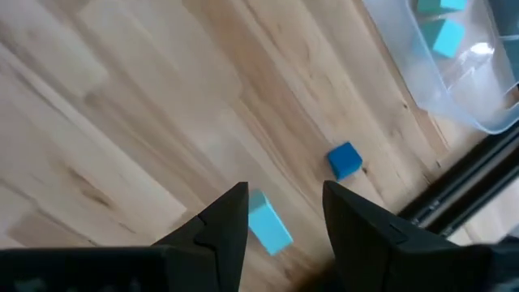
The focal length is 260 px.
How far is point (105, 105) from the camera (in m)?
0.234
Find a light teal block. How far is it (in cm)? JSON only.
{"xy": [442, 32], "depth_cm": 25.6}
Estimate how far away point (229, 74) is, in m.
0.255
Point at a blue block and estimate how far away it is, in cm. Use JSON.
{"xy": [345, 159], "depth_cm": 29.7}
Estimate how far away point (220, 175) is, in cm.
28.1
